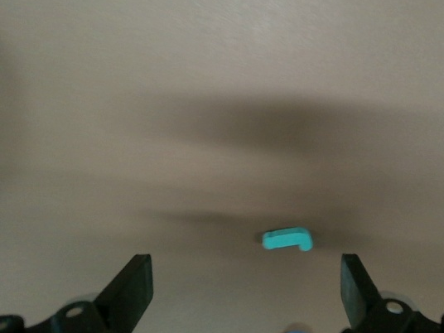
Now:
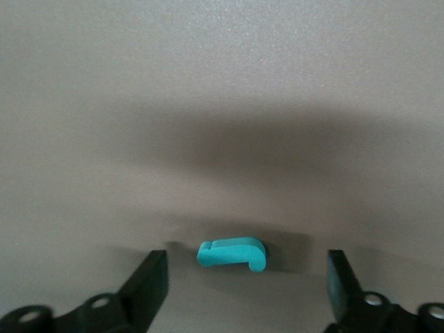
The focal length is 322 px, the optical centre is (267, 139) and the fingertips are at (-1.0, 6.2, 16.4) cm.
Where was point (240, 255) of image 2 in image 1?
[293, 240]
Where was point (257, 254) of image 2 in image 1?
[305, 239]
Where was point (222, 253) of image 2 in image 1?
[280, 240]
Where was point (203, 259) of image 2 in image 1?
[267, 244]
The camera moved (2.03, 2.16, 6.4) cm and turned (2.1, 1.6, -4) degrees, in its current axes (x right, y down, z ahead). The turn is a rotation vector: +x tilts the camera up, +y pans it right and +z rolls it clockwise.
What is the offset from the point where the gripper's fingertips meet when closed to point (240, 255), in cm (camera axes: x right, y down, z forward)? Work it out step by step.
Match in image 1: (293, 240)
Lens distortion: small
Corrected for the turn = (293, 240) rotated by (-2.1, -1.6, 4) degrees = (277, 254)
Shift in x = 277 - 240 = 37 px
Pixels from centre = 277 - 267 = 10 px
Depth = (focal length * move right - pixels from centre * move ahead) / shift = (322 * 2.03 - 10 * 6.4) / 37 = (653.66 - 64) / 37 = 589.66 / 37 = 15.9 cm
Right of the camera = (x - centre x) * depth / focal length = (240 - 267) * 15.9 / 322 = -1.3 cm
Down from the camera = (y - centre y) * depth / focal length = (255 - 139) * 15.9 / 322 = 5.7 cm
From the fingertips = (right, down, depth) - fingertips = (-1.3, 5.7, 15.9) - (-1.0, 6.2, 16.4) = (-0.3, -0.5, -0.5) cm
If I closed now, would that point be between the fingertips? yes
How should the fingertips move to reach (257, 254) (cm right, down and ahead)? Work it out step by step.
Match in image 1: (305, 239)
Lens distortion: small
Corrected for the turn = (305, 239) rotated by (-2.1, -1.6, 4) degrees = (289, 254)
Shift in x = 289 - 257 = 32 px
Pixels from centre = 289 - 267 = 22 px
Depth = (focal length * move right - pixels from centre * move ahead) / shift = (322 * 2.03 - 22 * 6.4) / 32 = (653.66 - 140.8) / 32 = 512.86 / 32 = 16.0 cm
Right of the camera = (x - centre x) * depth / focal length = (257 - 267) * 16.0 / 322 = -0.5 cm
Down from the camera = (y - centre y) * depth / focal length = (254 - 139) * 16.0 / 322 = 5.7 cm
From the fingertips = (right, down, depth) - fingertips = (-0.5, 5.7, 16.0) - (-1.0, 6.2, 16.4) = (0.5, -0.5, -0.4) cm
If I closed now, would that point be between the fingertips? yes
